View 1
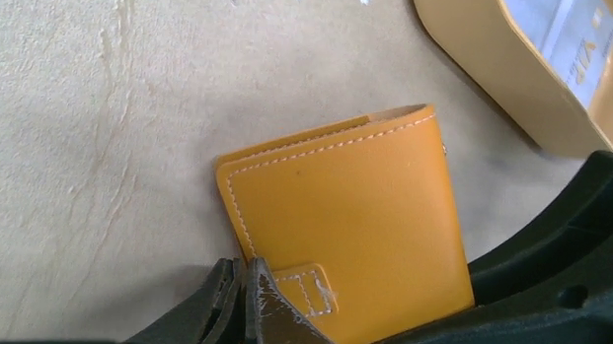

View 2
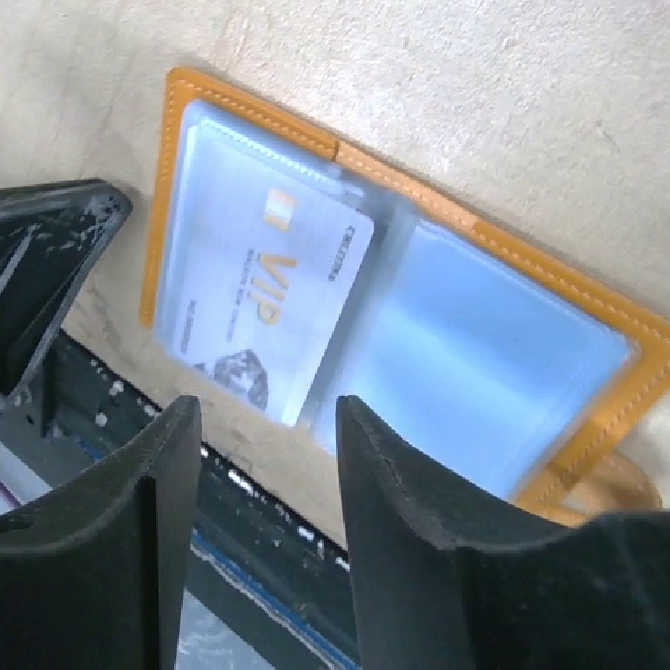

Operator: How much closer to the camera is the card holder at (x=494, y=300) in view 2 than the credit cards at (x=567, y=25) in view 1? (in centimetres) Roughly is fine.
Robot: 8 centimetres
